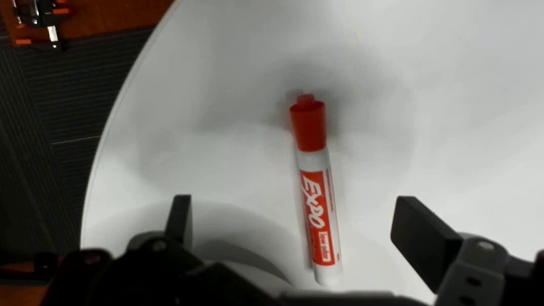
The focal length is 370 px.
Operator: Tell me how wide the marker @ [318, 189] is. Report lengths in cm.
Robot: I'd say 1.7 cm.
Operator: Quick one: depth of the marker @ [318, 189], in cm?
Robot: About 20.7 cm.
